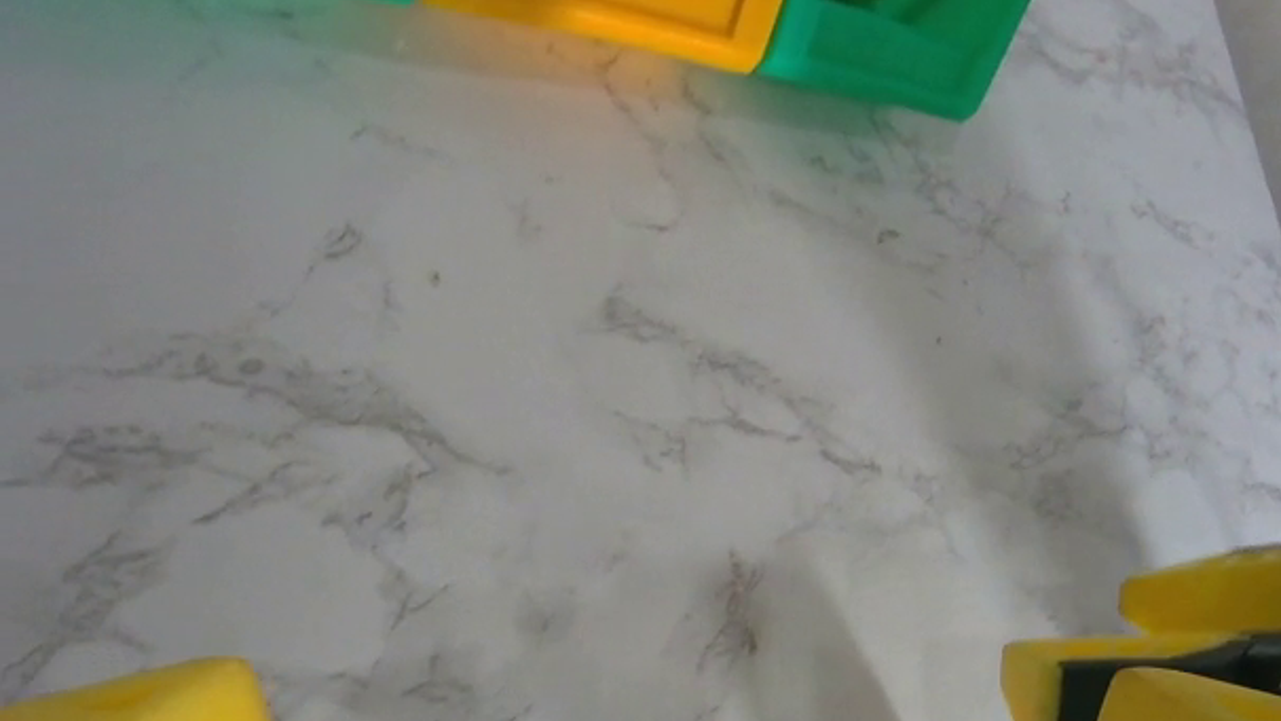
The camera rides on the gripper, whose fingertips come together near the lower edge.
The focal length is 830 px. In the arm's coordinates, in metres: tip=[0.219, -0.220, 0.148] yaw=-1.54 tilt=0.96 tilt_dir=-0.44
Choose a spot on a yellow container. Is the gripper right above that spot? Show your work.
Yellow container: pixel (698, 3)
Going straight down, the gripper lands at: (383, 700)
Error right in the picture ≈ 0.065 m
Error up in the picture ≈ 0.219 m
Picture right, in the arm's axes = (cos(yaw), sin(yaw)) = (cos(-1.54), sin(-1.54)) = (0.031, -1.000)
Picture up, in the arm's axes = (-sin(yaw), cos(yaw)) = (1.000, 0.031)
Move = error right × picture right + error up × picture up = 0.065 × (0.031, -1.000) + 0.219 × (1.000, 0.031) = (0.221, -0.058) m
Target = tip + move = (0.219, -0.220) + (0.221, -0.058) = (0.440, -0.278) m
Distance to move = √(0.221² + (-0.058)²) = 0.228 m
Lined up (within 0.02 m)? 0.228 ≥ 0.02, so no
